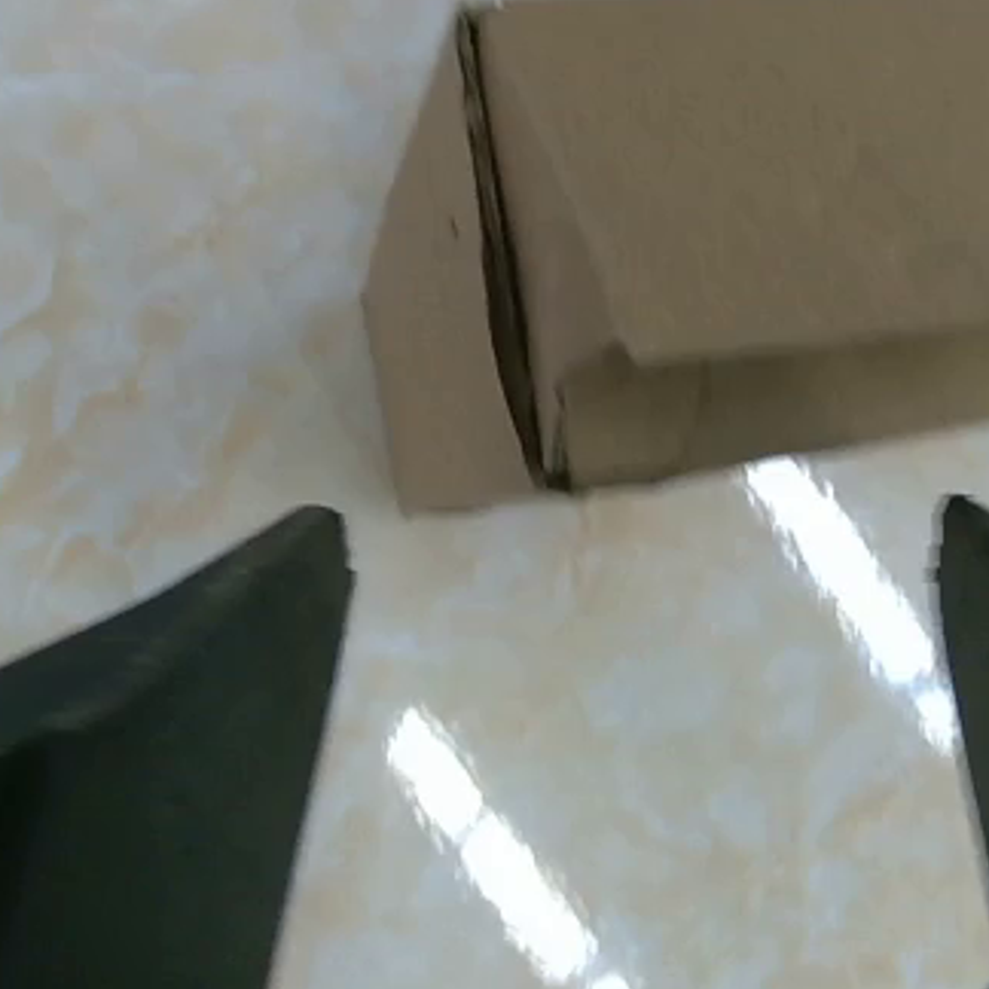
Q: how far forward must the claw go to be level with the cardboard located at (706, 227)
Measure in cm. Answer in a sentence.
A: Depth-wise, along the approach, the cardboard located at (706, 227) lies in front of the fingers by 2.5 centimeters.
